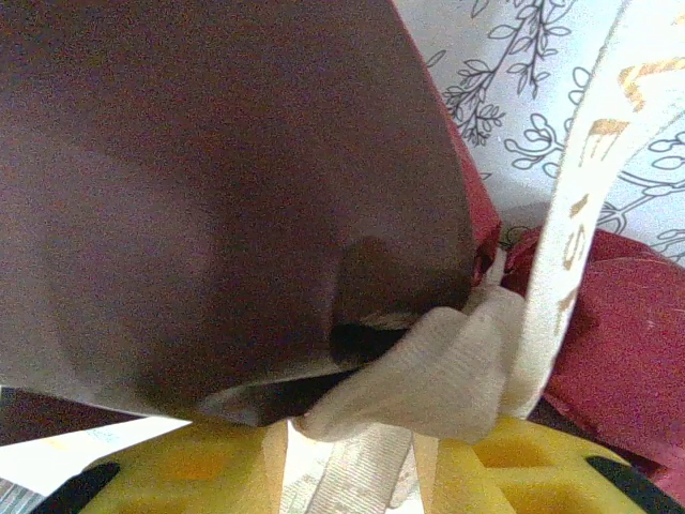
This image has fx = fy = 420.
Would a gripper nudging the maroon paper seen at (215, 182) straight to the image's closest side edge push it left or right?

left

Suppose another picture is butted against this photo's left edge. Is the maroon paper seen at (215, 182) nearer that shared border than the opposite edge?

yes

